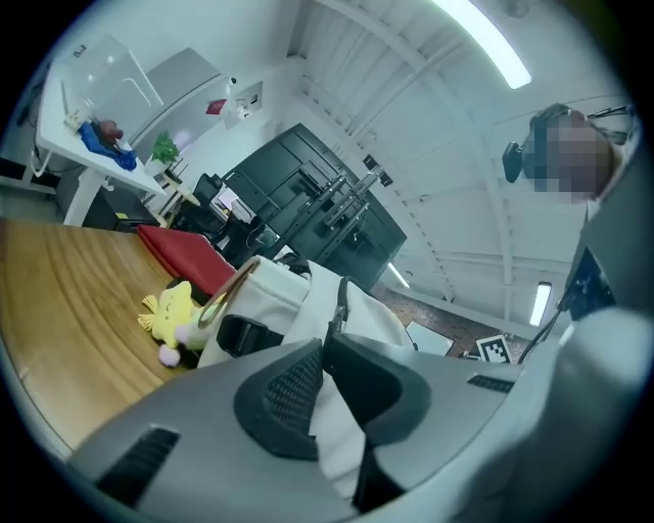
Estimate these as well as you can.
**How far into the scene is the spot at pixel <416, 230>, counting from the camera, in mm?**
2901 mm

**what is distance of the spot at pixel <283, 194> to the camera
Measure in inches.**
34.2 in

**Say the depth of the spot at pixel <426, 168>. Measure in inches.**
70.2 in

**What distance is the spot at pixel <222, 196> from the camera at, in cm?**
260.1 cm

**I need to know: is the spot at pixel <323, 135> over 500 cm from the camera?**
no

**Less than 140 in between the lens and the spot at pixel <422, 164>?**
yes

